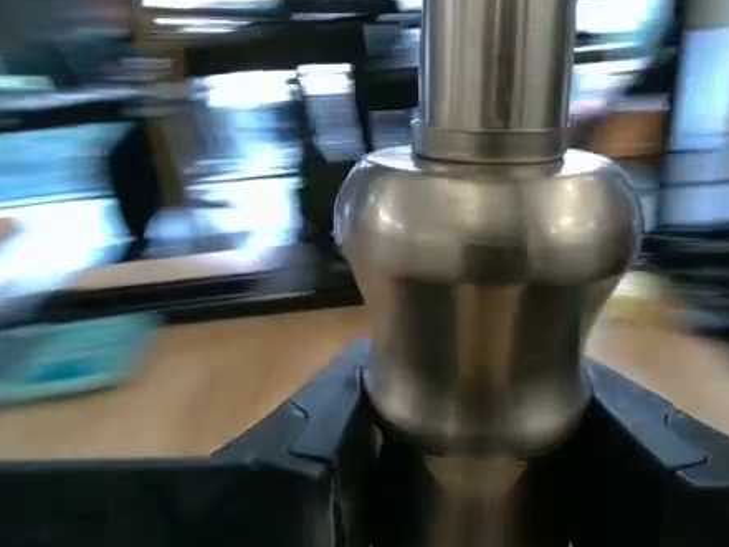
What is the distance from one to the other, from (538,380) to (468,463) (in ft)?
0.049

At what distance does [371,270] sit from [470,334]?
0.016 metres

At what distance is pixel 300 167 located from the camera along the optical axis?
587 mm

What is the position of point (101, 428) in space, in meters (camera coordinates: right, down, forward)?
(-0.244, 0.145, 0.514)

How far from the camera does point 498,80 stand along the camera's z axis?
0.213 feet

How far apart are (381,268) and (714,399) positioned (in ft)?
1.575

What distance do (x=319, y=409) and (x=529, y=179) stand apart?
0.136 feet

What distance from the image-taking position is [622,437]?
65mm

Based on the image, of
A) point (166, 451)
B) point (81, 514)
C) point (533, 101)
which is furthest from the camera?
point (166, 451)

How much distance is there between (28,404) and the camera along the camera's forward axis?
56.3 cm

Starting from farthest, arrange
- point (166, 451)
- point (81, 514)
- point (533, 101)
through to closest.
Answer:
point (166, 451) → point (533, 101) → point (81, 514)

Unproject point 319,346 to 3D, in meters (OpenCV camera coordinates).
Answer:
(-0.047, 0.079, 0.589)

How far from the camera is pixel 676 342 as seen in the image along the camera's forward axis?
509 mm

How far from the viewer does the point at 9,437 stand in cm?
52.4

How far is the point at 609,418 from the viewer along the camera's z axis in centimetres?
6.9

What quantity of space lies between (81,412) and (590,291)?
1.900 feet

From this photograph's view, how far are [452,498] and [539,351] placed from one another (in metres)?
0.025

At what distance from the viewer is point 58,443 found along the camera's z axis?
50.4 cm

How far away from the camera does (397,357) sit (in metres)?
0.076

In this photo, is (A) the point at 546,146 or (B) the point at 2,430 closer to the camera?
(A) the point at 546,146

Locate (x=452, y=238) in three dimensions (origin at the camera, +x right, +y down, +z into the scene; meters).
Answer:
(0.011, -0.004, 0.066)

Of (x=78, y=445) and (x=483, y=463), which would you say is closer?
(x=483, y=463)

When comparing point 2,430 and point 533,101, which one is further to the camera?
point 2,430
